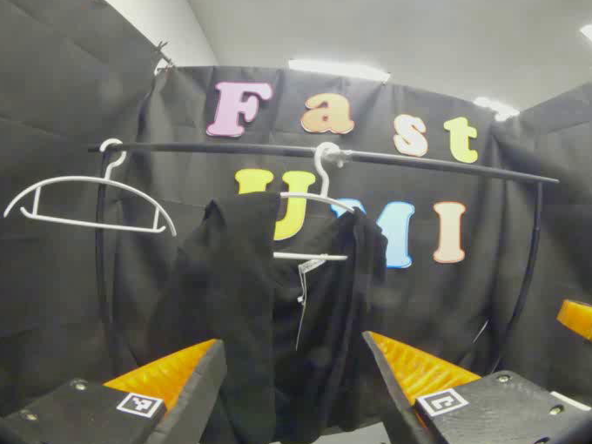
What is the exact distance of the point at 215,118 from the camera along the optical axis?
1164mm

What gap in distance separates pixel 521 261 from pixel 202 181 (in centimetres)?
135.3

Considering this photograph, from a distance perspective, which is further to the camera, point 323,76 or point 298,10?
point 298,10

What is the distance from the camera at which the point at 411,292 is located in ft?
3.123

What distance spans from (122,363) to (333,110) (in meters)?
1.546

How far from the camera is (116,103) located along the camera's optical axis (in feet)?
3.100

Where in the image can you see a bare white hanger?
(85, 202)

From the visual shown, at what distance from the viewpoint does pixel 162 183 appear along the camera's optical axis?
1.047 m

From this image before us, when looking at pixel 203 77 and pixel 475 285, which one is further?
pixel 203 77

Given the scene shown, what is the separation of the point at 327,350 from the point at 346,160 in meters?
0.357

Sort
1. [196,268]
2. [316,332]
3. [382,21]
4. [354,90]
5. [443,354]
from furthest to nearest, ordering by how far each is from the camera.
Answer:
[382,21], [354,90], [443,354], [316,332], [196,268]

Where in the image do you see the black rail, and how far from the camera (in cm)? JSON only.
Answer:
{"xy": [342, 154], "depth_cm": 41.1}

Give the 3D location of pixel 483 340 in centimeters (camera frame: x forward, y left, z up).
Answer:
(84.9, -76.8, -57.4)

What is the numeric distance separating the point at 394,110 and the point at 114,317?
5.090 ft

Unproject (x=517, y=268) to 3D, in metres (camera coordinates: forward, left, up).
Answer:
(0.818, -0.867, -0.229)

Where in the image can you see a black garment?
[272, 319]

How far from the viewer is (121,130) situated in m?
0.998

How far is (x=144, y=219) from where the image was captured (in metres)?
1.011

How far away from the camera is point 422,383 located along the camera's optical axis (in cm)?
8.9

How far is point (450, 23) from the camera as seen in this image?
5.446ft
